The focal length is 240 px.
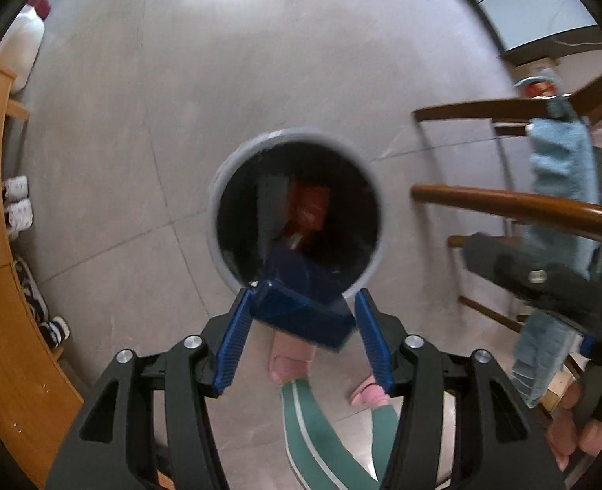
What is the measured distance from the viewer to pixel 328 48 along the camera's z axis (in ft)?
1.567

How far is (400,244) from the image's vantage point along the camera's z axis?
1.976 ft

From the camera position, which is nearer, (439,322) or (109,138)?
(109,138)

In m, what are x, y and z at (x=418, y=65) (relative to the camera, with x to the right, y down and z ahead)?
(0.360, -0.552, 0.529)

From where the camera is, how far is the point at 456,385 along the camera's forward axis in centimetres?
6.7

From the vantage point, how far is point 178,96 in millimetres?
433

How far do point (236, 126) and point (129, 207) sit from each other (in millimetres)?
308

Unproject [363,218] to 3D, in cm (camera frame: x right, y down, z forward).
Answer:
(7.9, -3.4, 29.9)

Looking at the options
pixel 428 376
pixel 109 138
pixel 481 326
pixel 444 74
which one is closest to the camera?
pixel 428 376

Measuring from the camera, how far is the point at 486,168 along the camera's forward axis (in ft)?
2.090

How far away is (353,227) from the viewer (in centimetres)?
32.3

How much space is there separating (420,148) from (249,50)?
516mm

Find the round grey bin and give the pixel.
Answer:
[297,208]

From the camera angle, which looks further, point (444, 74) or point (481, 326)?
point (481, 326)

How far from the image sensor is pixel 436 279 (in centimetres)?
65.0

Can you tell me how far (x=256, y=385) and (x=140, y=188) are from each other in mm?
587

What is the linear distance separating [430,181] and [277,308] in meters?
0.629

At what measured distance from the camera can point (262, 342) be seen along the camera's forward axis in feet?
1.869
